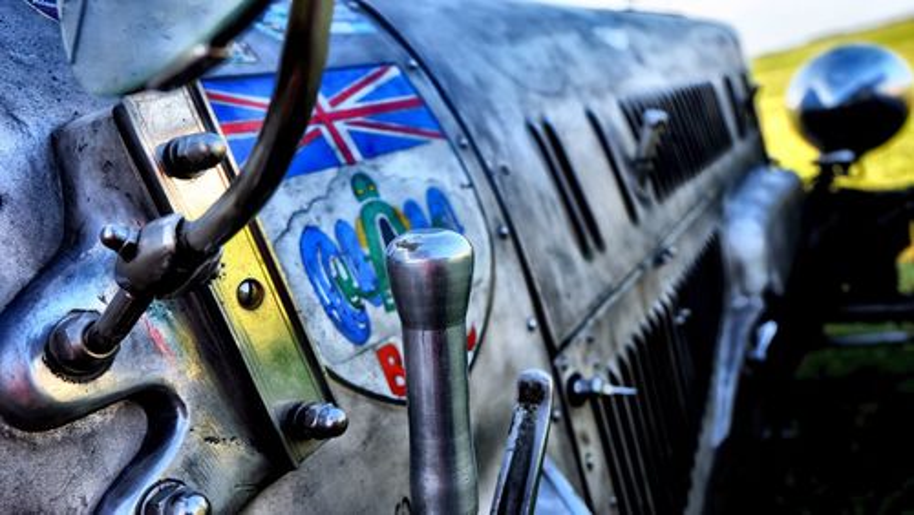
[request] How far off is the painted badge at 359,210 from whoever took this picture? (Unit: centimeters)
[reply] Around 102.9 centimeters
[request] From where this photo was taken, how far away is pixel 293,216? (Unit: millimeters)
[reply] Around 965 millimeters
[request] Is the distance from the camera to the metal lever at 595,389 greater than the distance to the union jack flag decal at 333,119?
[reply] Yes
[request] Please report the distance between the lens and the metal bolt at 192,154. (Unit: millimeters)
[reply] Around 806 millimeters
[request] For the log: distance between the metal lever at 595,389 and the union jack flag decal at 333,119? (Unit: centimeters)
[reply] Around 34.7 centimeters
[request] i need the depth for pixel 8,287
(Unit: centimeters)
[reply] Around 77.7 centimeters
